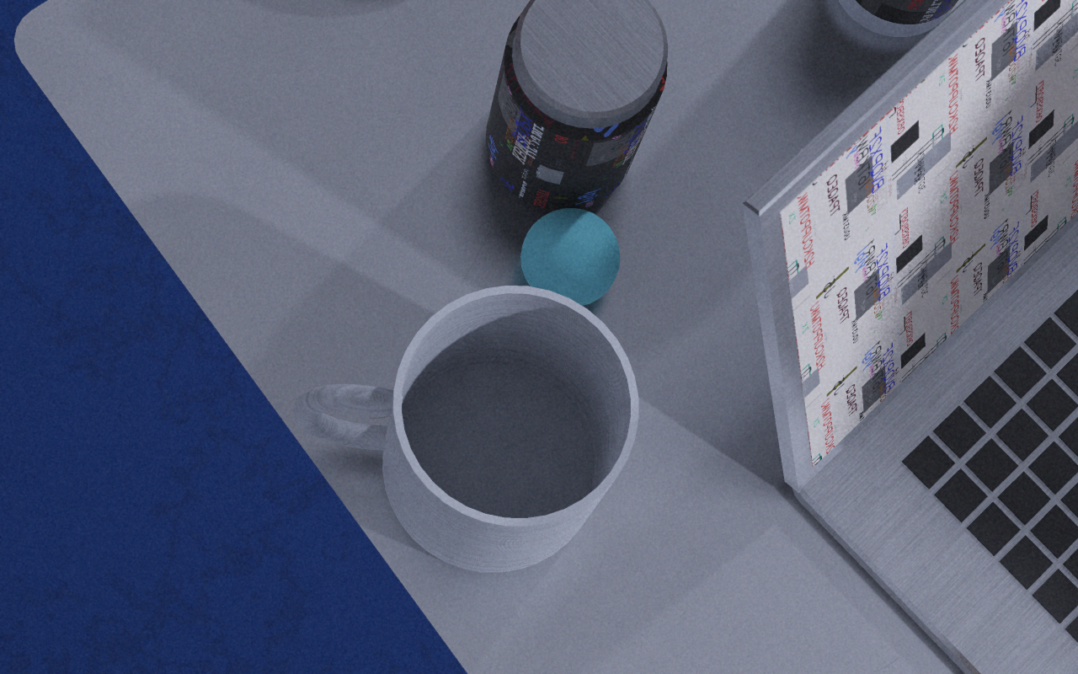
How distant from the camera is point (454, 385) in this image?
94.4 cm

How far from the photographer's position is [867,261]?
84.5 centimetres

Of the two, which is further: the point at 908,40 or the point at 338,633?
the point at 338,633

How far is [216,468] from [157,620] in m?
0.127

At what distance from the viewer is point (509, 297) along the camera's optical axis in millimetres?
849

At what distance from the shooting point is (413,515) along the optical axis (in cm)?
89.0

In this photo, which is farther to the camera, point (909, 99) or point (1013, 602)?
point (1013, 602)

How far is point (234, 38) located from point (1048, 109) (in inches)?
13.50

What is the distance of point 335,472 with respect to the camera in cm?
93.4

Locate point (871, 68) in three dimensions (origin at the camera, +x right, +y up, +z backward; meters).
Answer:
(0.146, 0.118, -1.002)

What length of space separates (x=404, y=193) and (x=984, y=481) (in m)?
0.271

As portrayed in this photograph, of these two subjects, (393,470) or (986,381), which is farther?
(986,381)

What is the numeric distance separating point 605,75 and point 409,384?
0.143 m

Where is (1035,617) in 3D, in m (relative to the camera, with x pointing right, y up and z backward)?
(0.204, -0.115, -0.936)

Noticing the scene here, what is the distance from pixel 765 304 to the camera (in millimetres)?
815

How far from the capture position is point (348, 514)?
179.3cm

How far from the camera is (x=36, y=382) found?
179.4cm
